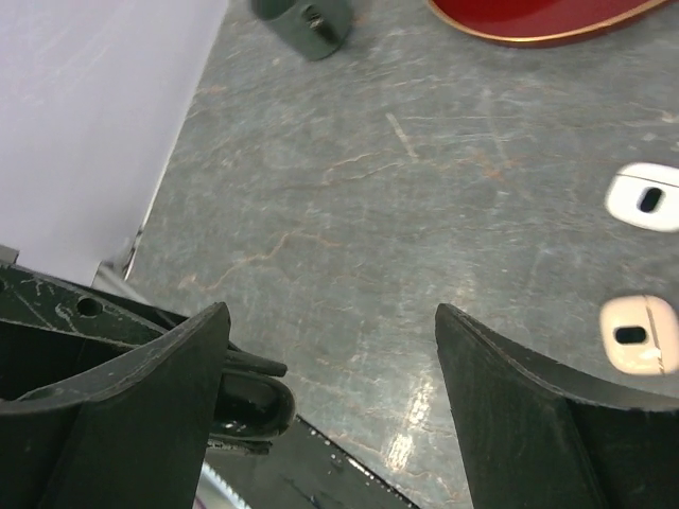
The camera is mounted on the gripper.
Which has the larger depth value, the spot at <109, 70> or the black case located at <250, 408>?
=> the spot at <109, 70>
Would you say the spot at <324, 120> or the spot at <32, 302> is farther from the camera?
=> the spot at <324, 120>
Judging by depth only, is the spot at <150, 268> nearer to the viewer than the spot at <477, 190>?
=> nope
Does the spot at <660, 197> appear closer to the camera than the spot at <410, 493> in this picture?
=> yep
Measure how far the spot at <410, 493> and the black case located at <250, 408> are from each other. No need to be exact.
=> 28 cm
Not the pixel distance, the real one: how far is the spot at <32, 302> from the spot at <660, 197>? No need to be exact.
=> 37 cm
